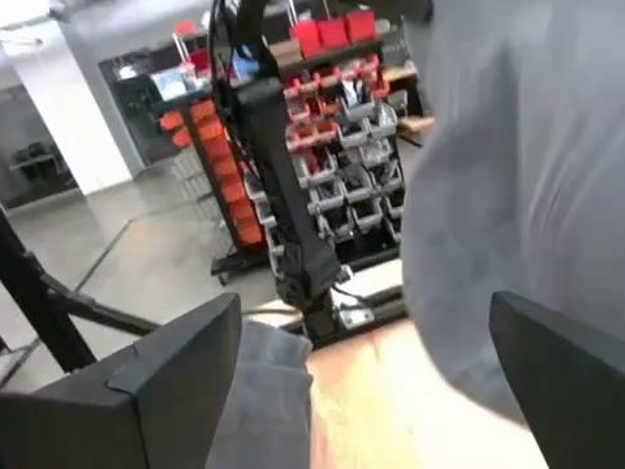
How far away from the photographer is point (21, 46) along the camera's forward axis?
486.6 cm

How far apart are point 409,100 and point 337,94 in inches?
17.35

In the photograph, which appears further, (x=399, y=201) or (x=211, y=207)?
(x=211, y=207)

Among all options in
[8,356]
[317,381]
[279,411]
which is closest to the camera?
[279,411]

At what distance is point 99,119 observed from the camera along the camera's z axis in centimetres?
525.2

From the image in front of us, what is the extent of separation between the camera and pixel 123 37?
4889 mm

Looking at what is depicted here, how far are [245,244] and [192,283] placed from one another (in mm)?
504

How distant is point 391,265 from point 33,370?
2.852 m

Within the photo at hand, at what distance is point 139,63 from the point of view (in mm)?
5006

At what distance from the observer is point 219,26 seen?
48.8 centimetres

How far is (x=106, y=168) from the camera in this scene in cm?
545.7

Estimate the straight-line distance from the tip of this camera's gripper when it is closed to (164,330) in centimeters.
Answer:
5.0

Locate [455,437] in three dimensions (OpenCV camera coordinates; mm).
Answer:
(163, 232, 473)

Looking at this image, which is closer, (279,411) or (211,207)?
(279,411)

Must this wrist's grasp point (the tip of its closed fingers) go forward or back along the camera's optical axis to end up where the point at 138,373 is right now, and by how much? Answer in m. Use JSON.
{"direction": "back", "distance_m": 0.044}

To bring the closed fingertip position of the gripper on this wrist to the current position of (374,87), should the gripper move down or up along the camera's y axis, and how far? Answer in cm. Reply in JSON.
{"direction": "up", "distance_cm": 82.7}

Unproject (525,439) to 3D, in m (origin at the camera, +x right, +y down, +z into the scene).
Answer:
(0.230, 0.222, 0.444)

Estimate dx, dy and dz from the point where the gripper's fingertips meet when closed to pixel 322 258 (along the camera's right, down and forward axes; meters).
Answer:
(0.002, 0.017, 0.517)

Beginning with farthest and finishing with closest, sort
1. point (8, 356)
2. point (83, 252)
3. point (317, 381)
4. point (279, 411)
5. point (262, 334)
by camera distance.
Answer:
1. point (83, 252)
2. point (8, 356)
3. point (317, 381)
4. point (262, 334)
5. point (279, 411)

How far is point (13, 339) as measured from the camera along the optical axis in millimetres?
3119

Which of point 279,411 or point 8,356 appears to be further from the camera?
point 8,356

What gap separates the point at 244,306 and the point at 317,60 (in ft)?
4.815

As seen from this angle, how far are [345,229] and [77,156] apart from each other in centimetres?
437.4

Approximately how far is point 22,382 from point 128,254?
1590mm

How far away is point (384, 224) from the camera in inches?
100.08

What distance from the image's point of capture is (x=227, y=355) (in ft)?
0.307

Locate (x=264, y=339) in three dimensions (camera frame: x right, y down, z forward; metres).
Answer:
(-0.049, 0.110, 0.442)
